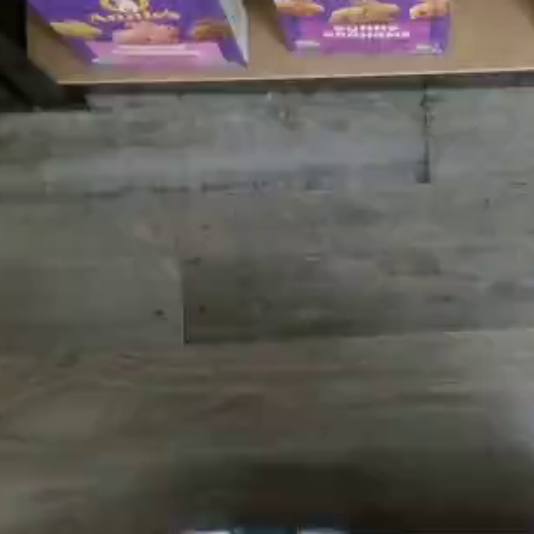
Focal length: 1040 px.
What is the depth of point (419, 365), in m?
0.985
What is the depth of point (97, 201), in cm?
99.8
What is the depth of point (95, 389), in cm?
99.6
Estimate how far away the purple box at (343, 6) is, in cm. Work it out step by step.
Physical span ≈ 13.4 cm
Endpoints: (277, 6), (451, 6)
Span in the image = 451 - 277 = 174 px
Depth = focal length × physical span / span in the image = 1040 × 13.4 / 174 = 80.1 cm
